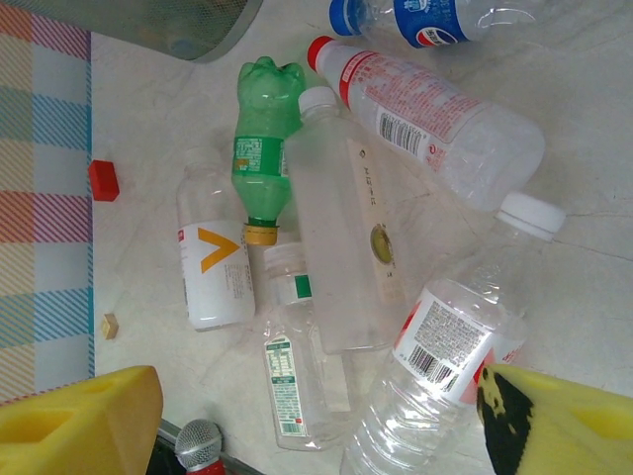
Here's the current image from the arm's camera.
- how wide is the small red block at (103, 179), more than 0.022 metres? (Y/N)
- Y.
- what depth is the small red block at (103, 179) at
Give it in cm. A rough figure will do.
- About 61 centimetres.
